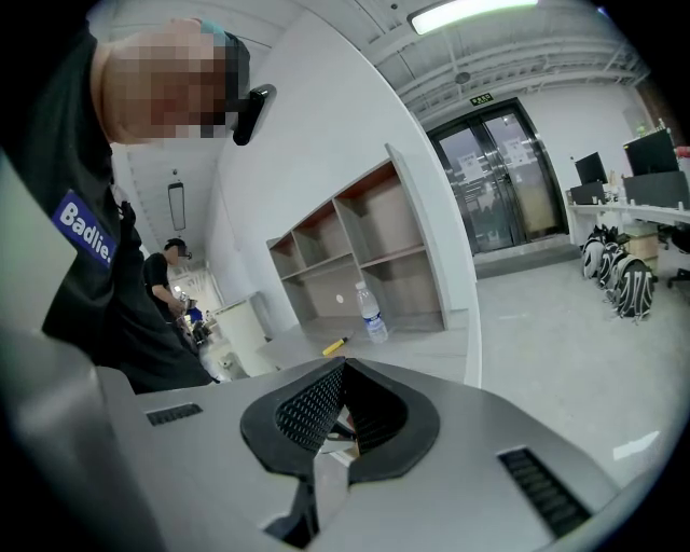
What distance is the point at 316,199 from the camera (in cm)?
74.8

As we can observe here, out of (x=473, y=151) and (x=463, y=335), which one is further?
(x=473, y=151)

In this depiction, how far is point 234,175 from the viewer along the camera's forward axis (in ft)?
3.985

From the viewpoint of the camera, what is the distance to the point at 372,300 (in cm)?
52.5

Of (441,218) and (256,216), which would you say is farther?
(256,216)

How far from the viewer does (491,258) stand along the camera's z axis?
7.174ft

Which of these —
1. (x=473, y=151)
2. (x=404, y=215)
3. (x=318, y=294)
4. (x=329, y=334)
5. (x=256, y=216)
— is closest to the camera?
(x=404, y=215)

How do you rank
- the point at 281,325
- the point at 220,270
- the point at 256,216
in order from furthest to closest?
the point at 220,270 > the point at 281,325 > the point at 256,216

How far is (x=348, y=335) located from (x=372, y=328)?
18.5cm

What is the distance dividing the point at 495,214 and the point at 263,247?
318.7 centimetres

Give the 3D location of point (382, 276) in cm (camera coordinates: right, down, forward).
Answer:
(14.2, 0.4, 67.6)

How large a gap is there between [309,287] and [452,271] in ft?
2.593

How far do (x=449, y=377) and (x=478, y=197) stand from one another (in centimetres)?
295.5

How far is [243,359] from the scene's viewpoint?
44.68 inches

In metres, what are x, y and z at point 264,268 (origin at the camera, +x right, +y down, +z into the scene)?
(-0.710, -0.056, 1.295)

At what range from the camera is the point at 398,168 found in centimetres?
39.0

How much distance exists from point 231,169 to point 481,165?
3.356 m

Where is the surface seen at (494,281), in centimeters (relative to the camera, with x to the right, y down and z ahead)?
(209.9, 9.1, 189.1)

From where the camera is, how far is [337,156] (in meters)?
0.606

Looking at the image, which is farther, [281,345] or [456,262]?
[281,345]

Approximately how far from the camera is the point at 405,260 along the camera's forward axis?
0.600m

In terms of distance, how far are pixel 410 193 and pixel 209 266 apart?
4.468 metres

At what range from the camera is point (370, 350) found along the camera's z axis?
1.702 feet
